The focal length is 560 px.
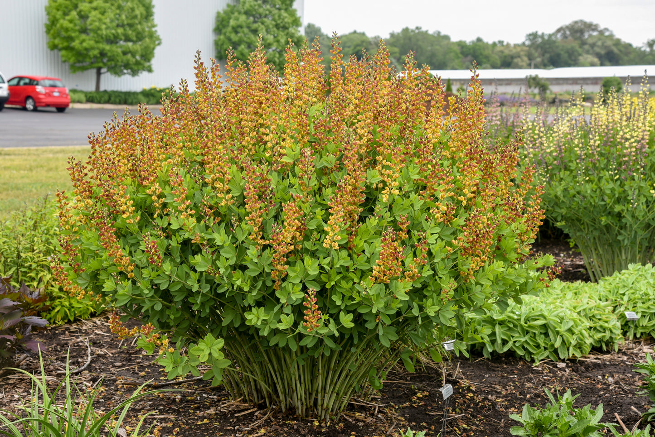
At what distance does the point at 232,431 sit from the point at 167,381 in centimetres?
81

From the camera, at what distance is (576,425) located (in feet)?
8.09

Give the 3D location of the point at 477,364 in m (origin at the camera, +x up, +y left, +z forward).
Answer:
(-1.02, -1.04, 3.88)

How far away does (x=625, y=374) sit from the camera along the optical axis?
3.74 metres

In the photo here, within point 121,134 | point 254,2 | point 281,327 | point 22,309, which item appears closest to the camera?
point 281,327

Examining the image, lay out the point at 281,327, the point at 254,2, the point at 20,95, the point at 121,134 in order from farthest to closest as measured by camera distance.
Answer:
the point at 254,2
the point at 20,95
the point at 121,134
the point at 281,327

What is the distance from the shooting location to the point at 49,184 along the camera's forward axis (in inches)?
363

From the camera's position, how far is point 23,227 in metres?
4.81

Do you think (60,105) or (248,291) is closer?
(248,291)

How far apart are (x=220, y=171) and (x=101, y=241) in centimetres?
60

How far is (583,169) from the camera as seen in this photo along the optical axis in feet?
17.9

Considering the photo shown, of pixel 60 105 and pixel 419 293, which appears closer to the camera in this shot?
pixel 419 293

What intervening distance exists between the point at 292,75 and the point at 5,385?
8.27ft

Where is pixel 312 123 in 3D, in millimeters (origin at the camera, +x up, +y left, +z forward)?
(474, 77, 2766)

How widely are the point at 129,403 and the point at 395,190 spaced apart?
4.60 ft

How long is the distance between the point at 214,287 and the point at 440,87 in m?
1.47

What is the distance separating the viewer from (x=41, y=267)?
4.43 meters

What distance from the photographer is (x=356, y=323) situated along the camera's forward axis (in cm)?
249

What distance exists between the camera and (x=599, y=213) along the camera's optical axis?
17.0 feet

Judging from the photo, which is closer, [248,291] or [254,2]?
[248,291]

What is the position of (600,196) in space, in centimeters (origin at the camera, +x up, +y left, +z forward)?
(21, -253, 515)

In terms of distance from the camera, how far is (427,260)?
7.74 ft

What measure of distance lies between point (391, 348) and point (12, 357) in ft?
7.47
